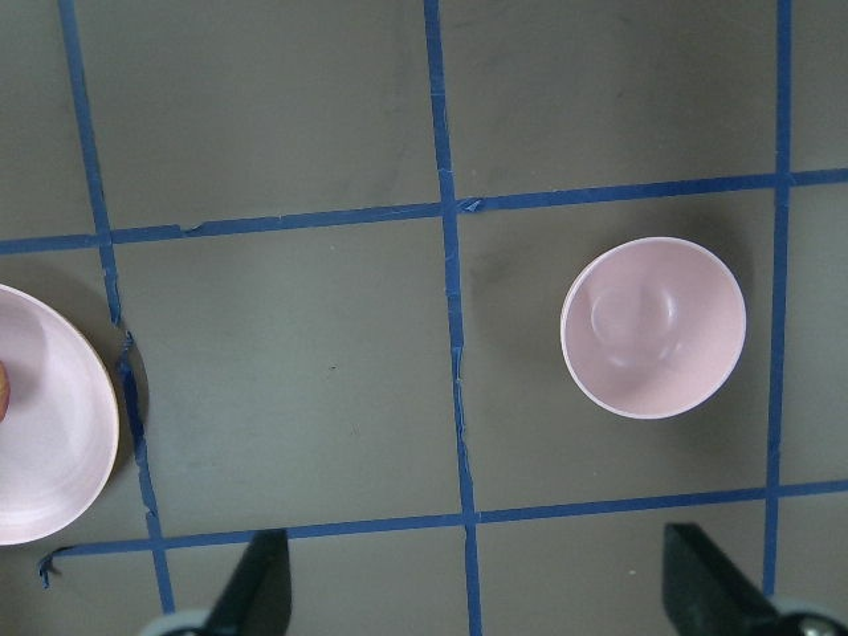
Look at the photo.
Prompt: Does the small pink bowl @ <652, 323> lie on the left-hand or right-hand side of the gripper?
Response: right

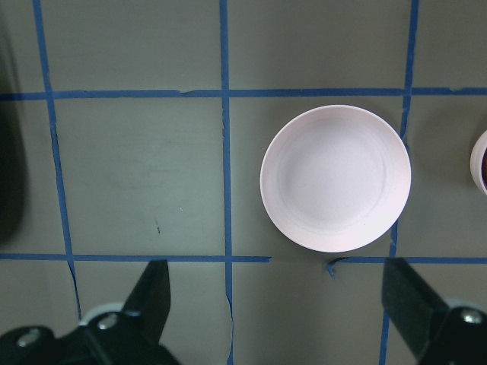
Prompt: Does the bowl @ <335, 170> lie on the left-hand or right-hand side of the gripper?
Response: right

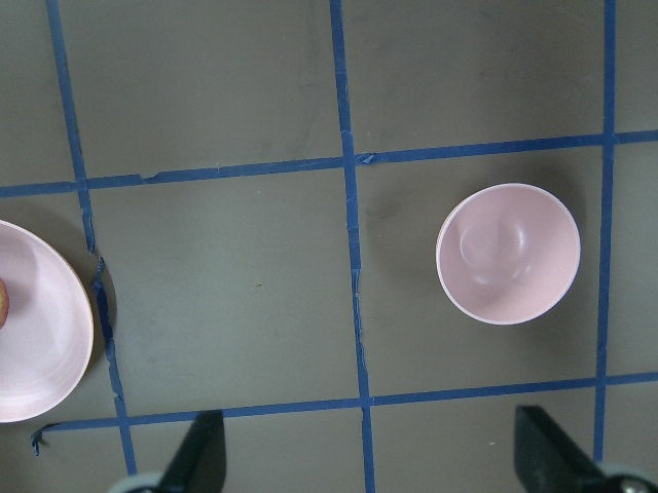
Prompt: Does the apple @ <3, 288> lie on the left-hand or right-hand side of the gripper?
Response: left

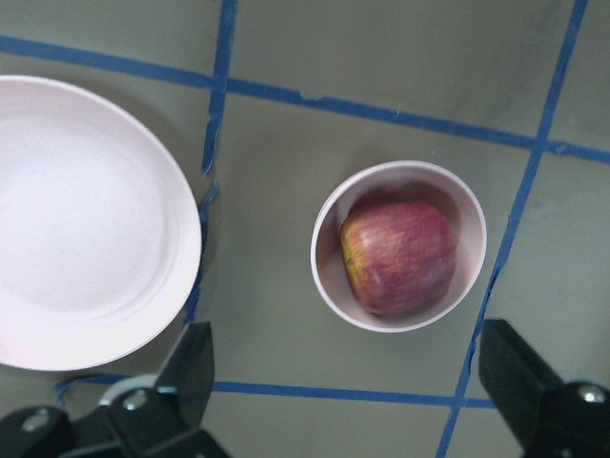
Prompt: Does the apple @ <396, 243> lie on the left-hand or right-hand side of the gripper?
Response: right

